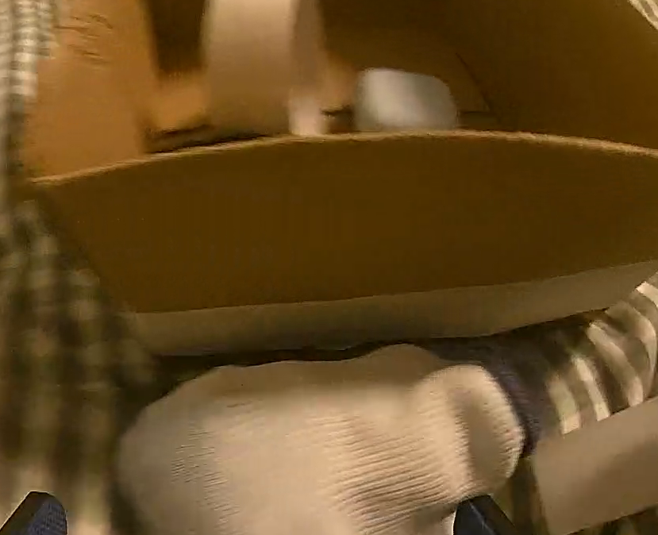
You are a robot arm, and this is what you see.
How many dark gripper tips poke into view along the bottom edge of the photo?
Two
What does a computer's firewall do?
It monitors network traffic and blocks connections that its rules don't allow.
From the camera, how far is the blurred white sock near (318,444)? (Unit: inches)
From where the picture was taken, the blurred white sock near (318,444) is about 3.9 in away.
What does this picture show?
A cream ribbed knitted item, which looks like a sock, lies on checked fabric in front of an open cardboard box with a few pale things inside.
